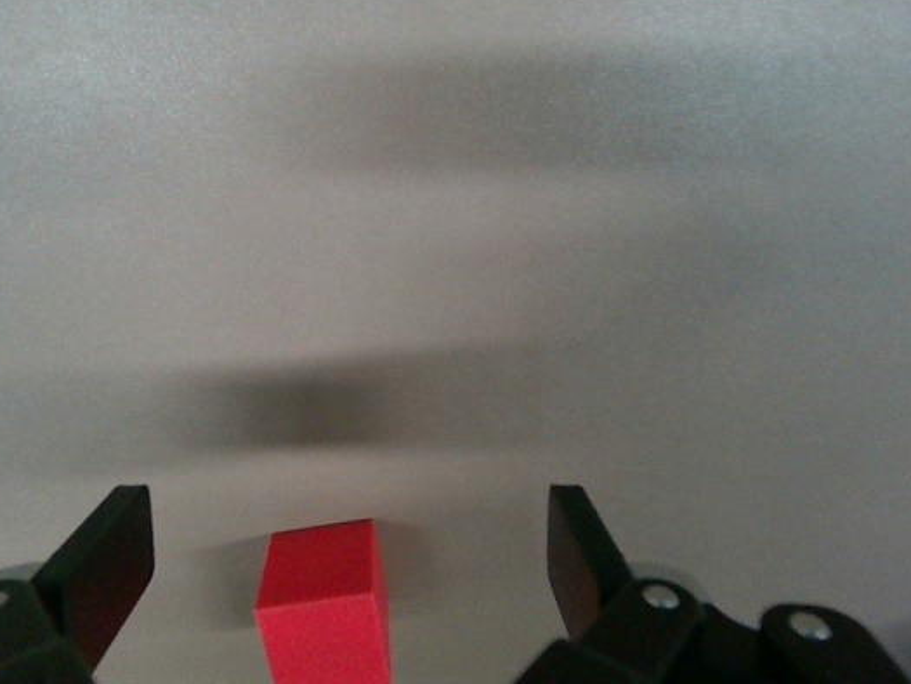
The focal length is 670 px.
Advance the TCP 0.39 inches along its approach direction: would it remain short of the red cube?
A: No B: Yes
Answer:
B
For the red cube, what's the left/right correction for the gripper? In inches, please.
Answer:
0.3 inches to the left
